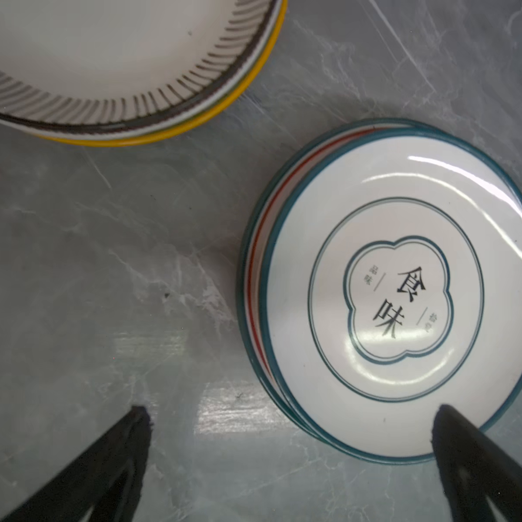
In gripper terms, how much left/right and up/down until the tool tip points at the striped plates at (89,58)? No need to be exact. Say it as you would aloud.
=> one hundred ten millimetres to the left; one hundred six millimetres up
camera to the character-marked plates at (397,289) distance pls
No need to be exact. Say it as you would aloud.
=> one hundred eighty-five millimetres
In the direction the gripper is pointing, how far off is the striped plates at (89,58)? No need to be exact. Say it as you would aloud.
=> one hundred twenty-three millimetres
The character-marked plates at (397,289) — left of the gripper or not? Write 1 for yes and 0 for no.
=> 0
